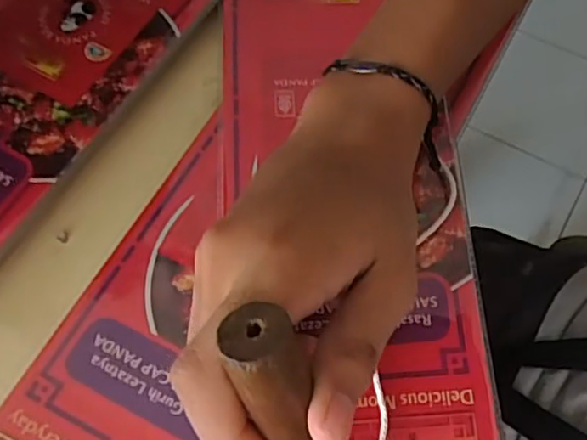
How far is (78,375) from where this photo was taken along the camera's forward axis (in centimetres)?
24.5

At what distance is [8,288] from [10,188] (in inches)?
1.74

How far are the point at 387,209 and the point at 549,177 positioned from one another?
1.161 meters

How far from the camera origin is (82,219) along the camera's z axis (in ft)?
0.915

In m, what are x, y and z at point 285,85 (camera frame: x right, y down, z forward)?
(-0.003, -0.064, 0.294)

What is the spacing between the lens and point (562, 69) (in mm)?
1266

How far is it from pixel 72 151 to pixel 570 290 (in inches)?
14.39

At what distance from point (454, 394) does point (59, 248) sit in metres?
0.178

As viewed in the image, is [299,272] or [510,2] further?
[510,2]

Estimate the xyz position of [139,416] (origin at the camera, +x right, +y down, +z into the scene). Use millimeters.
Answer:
(-58, 76, 239)

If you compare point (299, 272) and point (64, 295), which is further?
point (64, 295)

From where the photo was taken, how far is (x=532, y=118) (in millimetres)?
1255

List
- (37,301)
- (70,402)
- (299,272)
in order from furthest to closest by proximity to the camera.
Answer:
(37,301)
(70,402)
(299,272)

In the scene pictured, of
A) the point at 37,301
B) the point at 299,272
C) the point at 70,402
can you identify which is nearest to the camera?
the point at 299,272

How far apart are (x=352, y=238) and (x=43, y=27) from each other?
0.210 meters

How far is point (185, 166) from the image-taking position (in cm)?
27.9

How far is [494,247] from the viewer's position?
53.3 cm

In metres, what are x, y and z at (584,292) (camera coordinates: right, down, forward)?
(0.221, 0.055, 0.445)

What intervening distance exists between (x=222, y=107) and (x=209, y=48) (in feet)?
0.130

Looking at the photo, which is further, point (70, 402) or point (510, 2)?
point (510, 2)

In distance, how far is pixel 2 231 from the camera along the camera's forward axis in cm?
26.9

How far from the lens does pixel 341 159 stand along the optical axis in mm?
221

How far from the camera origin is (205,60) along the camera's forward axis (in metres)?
0.308
